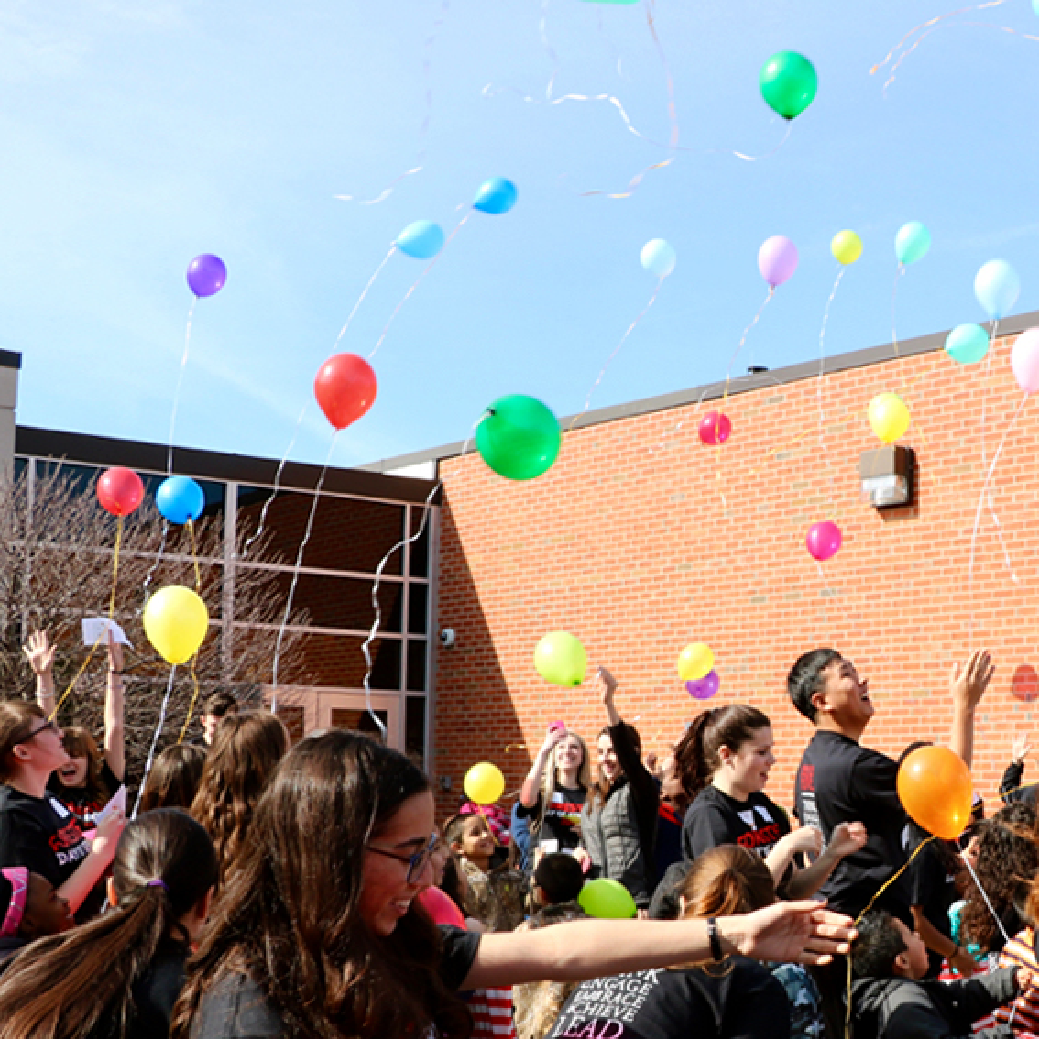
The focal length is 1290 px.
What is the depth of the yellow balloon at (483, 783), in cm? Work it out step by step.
Edge pixels: (483, 761), (483, 805)
Real size ≈ 29.6 cm
Size in the image = 805 - 761 = 44 px
Distance = focal length * real size / size in the image = 1290 * 29.6 / 44 = 867.8 cm
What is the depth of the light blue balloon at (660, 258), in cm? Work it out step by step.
Edge pixels: (659, 238), (659, 278)
Real size ≈ 29.8 cm
Size in the image = 278 - 238 = 40 px
Distance = focal length * real size / size in the image = 1290 * 29.8 / 40 = 961.0 cm
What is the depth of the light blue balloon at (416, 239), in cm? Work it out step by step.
Edge pixels: (394, 241), (444, 241)
Real size ≈ 29.8 cm
Size in the image = 444 - 394 = 50 px
Distance = focal length * real size / size in the image = 1290 * 29.8 / 50 = 768.8 cm
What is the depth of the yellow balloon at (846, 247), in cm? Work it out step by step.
Edge pixels: (846, 229), (846, 265)
Real size ≈ 25.8 cm
Size in the image = 265 - 229 = 36 px
Distance = focal length * real size / size in the image = 1290 * 25.8 / 36 = 924.5 cm
